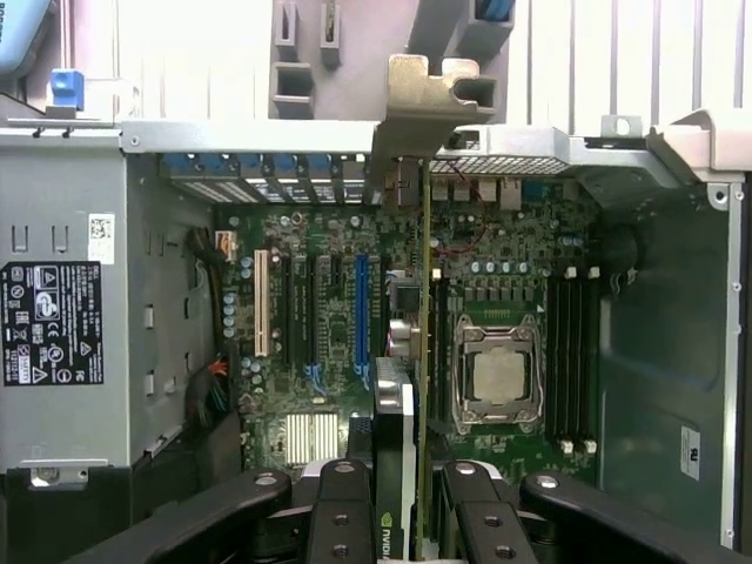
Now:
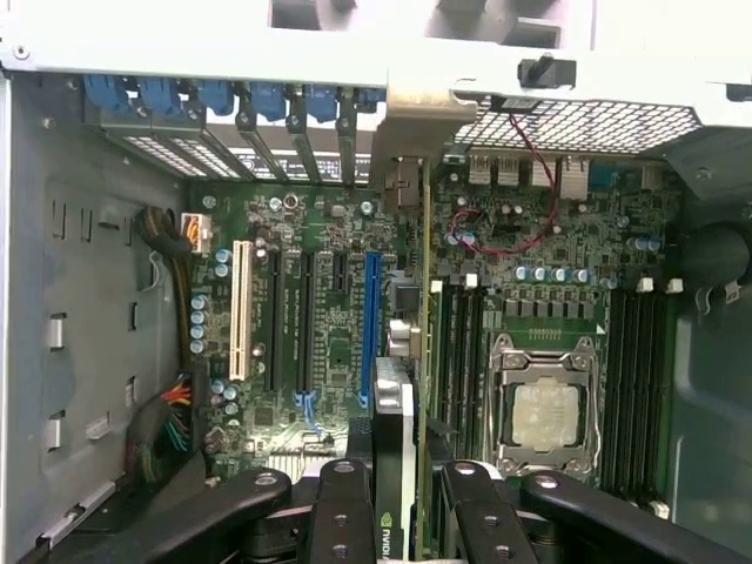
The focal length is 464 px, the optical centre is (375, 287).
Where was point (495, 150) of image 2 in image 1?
[449, 176]
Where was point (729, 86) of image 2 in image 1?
[585, 139]
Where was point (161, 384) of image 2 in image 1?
[205, 360]
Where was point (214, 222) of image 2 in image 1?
[238, 237]
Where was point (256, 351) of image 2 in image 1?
[274, 334]
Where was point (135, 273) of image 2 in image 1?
[187, 276]
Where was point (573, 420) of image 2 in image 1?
[521, 379]
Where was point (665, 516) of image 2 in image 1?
[594, 452]
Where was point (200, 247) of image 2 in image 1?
[230, 256]
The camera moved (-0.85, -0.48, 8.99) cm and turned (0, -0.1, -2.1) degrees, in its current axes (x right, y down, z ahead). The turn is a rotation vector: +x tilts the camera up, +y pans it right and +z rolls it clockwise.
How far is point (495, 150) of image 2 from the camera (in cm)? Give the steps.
Match in image 1: (449, 176)
Lens distortion: small
Without the rotation = (449, 176) rotated by (0, 0.1, 2.1) degrees = (454, 179)
Parallax in x = 454 - 495 = -41 px
Pixels from centre = 454 - 375 = 79 px
Depth = (focal length * move right - pixels from centre * move ahead) / parallax = (464 * (-0.85) - 79 * 8.99) / (-41) = (-394.4 - 710.21) / (-41) = -1104.61 / (-41) = 26.9 cm
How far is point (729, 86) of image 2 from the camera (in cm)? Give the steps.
Match in image 1: (585, 139)
Lens distortion: small
Without the rotation = (585, 139) rotated by (0, 0.1, 2.1) degrees = (591, 147)
Parallax in x = 591 - 729 = -138 px
Pixels from centre = 591 - 375 = 216 px
Depth = (focal length * move right - pixels from centre * move ahead) / parallax = (464 * (-0.85) - 216 * 8.99) / (-138) = (-394.4 - 1941.84) / (-138) = -2336.24 / (-138) = 16.9 cm
